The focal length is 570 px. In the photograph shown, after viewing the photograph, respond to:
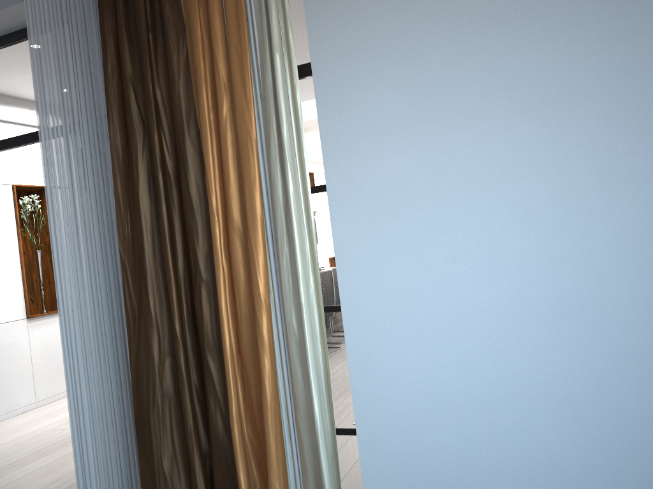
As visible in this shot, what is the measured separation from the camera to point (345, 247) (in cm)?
214

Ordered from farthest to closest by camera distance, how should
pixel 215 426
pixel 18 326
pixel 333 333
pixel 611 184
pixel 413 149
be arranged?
pixel 18 326 > pixel 333 333 > pixel 215 426 > pixel 413 149 > pixel 611 184

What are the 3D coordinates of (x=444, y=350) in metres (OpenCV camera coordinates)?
(0.42, 0.43, 2.01)

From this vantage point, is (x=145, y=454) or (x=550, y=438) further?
(x=145, y=454)

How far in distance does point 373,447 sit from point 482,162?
112 cm

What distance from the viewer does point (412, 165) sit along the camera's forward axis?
2034mm

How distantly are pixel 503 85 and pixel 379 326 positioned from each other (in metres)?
0.96

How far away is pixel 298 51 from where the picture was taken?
243 cm

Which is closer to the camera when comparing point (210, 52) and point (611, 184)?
point (611, 184)

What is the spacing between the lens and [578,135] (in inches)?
72.1

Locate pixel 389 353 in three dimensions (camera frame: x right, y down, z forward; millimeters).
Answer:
(234, 458, 2085)

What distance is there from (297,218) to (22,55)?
6.54ft

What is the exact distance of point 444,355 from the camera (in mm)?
2012

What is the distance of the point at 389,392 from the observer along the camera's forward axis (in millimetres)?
2090

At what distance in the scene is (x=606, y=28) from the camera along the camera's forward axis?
5.88 ft

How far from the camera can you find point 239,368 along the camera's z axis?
2.22m

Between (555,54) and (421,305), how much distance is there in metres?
0.96

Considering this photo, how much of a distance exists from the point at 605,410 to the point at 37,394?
5893 millimetres

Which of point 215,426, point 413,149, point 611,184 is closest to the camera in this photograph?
point 611,184

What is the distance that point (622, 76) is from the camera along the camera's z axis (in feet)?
5.84

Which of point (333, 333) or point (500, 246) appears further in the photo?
point (333, 333)

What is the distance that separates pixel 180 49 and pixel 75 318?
4.24 ft

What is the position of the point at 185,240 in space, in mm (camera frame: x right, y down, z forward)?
(-574, 43, 2306)
